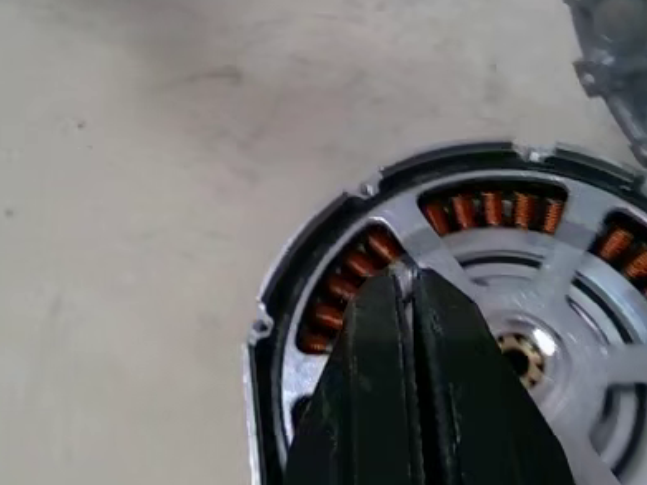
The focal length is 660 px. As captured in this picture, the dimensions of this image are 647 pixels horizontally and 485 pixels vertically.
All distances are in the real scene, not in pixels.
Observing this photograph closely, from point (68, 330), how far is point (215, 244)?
0.04 metres

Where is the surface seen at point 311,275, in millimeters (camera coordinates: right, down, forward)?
(-2, 6, 115)

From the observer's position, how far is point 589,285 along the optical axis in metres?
0.11

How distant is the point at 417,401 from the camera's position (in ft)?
0.25

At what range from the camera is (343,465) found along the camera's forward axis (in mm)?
66

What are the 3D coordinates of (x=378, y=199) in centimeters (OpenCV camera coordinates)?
(1.0, -0.8, 12.0)

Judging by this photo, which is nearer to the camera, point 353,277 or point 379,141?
point 353,277

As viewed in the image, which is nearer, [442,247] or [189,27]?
[442,247]

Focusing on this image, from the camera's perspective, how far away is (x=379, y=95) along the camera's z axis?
0.548 feet

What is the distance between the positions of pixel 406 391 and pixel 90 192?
0.386 feet

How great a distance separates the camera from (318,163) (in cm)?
16.0

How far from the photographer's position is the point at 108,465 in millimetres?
133

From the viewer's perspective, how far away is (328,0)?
18.4 cm

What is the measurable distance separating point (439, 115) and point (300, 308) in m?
0.07

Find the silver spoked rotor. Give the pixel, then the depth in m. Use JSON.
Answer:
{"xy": [588, 282], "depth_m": 0.110}

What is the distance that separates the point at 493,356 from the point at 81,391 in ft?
0.31

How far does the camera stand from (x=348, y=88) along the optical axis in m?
0.17

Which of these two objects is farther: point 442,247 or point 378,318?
point 442,247
